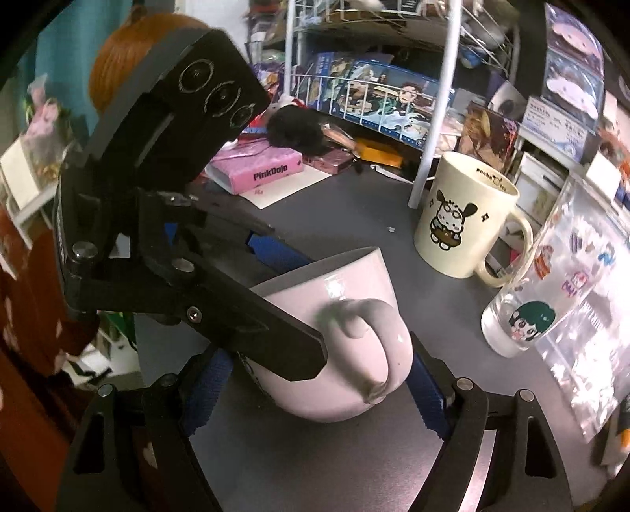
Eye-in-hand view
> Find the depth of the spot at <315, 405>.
I'd estimate 3.5 inches.
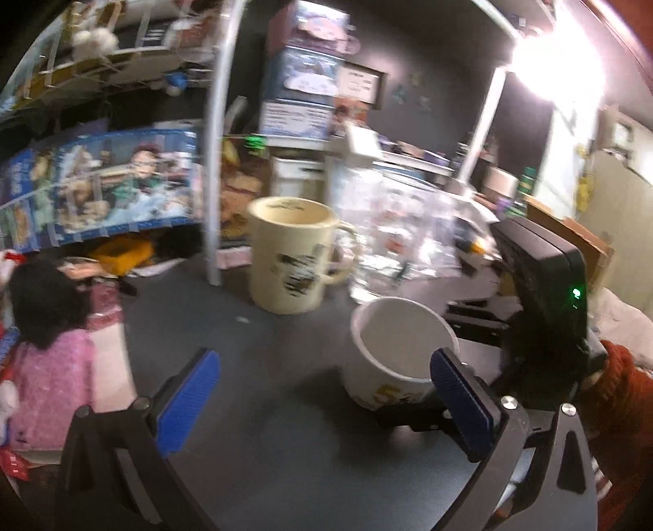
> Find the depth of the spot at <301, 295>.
I'd estimate 9.3 inches.
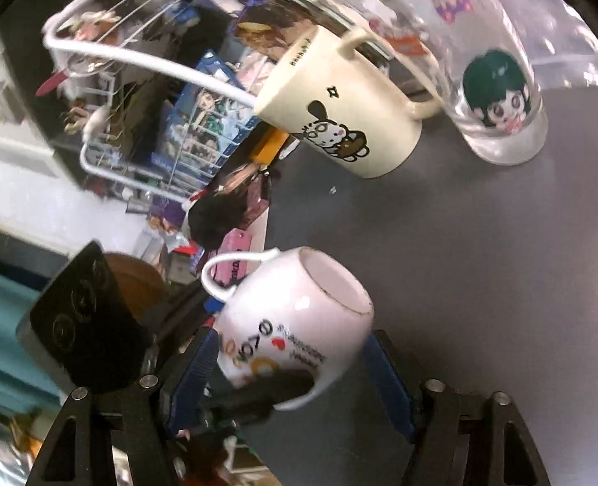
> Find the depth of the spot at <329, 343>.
I'd estimate 3.9 inches.
